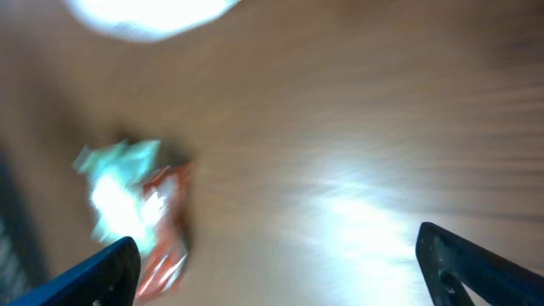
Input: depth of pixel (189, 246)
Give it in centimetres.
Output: Pixel (189, 246) sits about 30.3 cm away.
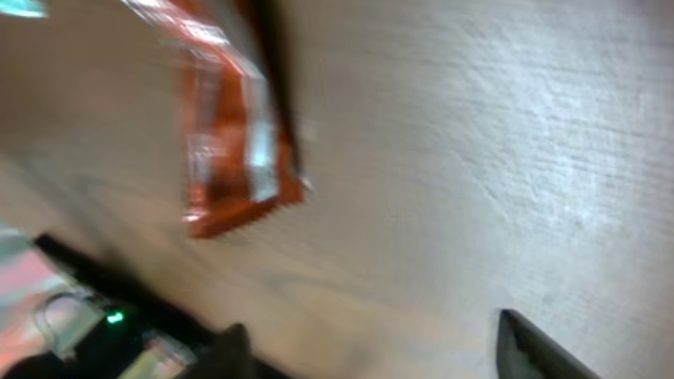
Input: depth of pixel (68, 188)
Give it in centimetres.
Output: Pixel (68, 188) sits about 43.0 cm away.
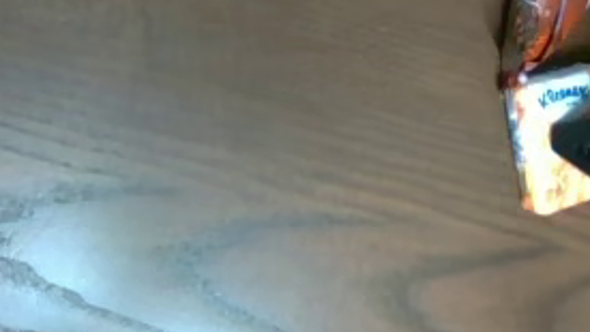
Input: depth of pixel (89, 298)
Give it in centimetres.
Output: Pixel (89, 298) sits about 36.1 cm away.
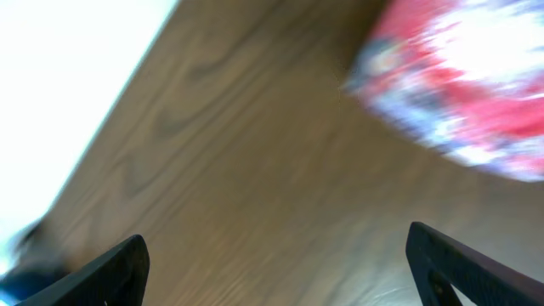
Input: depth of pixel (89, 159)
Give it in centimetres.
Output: Pixel (89, 159) sits about 36.8 cm away.
